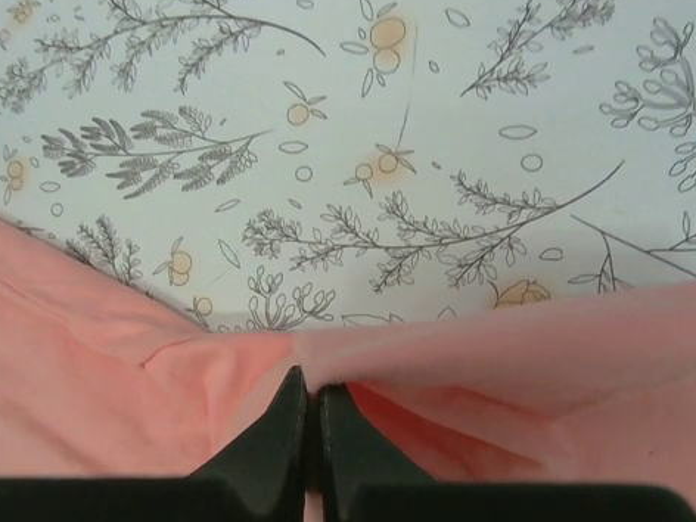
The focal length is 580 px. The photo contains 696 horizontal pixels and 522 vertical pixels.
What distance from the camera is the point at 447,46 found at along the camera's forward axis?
0.669 feet

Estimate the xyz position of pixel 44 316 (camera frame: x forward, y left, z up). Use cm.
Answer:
(23.7, 12.8, -2.3)

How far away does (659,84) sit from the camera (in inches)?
7.20

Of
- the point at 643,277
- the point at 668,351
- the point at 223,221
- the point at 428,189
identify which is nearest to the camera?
the point at 668,351

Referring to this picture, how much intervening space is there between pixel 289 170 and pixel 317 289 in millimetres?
46

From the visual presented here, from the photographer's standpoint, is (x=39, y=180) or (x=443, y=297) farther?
(x=39, y=180)

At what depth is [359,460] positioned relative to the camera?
0.274 feet

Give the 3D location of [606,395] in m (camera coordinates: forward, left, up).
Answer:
(0.165, -0.073, -0.038)

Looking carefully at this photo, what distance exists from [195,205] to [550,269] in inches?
5.25

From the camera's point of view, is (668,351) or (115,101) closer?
(668,351)

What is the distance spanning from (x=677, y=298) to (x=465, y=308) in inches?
2.43

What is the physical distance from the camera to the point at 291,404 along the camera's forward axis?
11.0 centimetres

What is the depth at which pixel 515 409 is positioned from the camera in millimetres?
169

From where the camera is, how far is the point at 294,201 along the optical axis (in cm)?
21.6

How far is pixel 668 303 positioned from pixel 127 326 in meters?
0.18

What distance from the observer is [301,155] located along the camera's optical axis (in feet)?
0.71

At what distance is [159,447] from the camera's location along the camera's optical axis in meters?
0.21

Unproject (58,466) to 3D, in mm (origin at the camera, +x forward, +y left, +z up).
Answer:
(227, 120, -85)

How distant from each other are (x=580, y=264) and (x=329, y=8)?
0.418ft

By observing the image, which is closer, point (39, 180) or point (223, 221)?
point (223, 221)

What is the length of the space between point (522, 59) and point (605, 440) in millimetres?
122

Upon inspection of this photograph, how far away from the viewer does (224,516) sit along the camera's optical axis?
3.7cm

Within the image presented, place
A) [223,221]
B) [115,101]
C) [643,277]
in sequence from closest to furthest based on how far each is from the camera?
1. [643,277]
2. [223,221]
3. [115,101]
